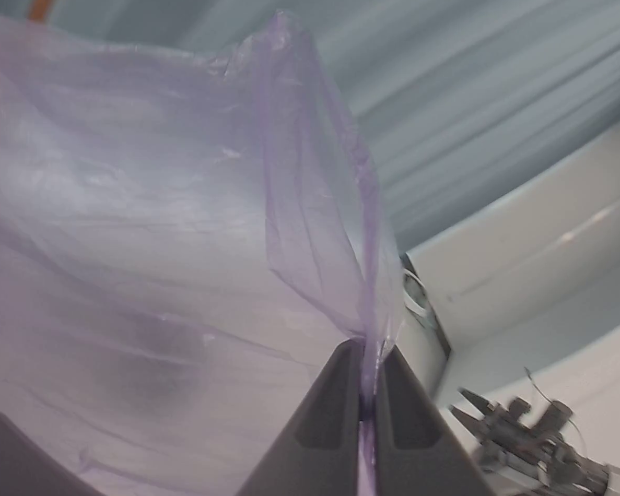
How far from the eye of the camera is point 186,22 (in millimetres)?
311

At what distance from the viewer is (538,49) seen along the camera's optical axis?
1.606ft

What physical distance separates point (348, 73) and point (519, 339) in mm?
2069

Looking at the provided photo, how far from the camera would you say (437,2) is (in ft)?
1.186

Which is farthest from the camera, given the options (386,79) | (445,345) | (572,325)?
(445,345)

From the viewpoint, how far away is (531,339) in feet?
4.693

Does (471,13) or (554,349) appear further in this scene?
(554,349)

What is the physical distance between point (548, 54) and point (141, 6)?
1102 mm

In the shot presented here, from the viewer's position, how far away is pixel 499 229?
6.340 feet

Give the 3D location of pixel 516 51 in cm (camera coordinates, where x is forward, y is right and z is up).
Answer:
(50.3, 58.4, 55.7)

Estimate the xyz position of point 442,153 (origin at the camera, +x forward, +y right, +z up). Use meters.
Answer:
(0.953, 0.526, 0.371)

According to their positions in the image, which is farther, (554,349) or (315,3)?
(554,349)

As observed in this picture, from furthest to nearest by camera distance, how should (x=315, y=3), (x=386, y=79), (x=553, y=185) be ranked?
1. (x=553, y=185)
2. (x=386, y=79)
3. (x=315, y=3)

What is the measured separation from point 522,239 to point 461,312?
82.5 centimetres

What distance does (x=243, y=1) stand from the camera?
31.3 centimetres

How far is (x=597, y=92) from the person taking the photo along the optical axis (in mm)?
764

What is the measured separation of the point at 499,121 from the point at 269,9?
961mm

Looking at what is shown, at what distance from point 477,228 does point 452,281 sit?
518 mm

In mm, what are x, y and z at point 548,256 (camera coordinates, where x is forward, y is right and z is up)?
(1712, 1940, -149)

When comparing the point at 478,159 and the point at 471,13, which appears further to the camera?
the point at 478,159

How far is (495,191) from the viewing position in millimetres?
1641

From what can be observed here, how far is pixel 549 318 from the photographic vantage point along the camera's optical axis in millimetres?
1549

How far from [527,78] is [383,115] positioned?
1.891ft
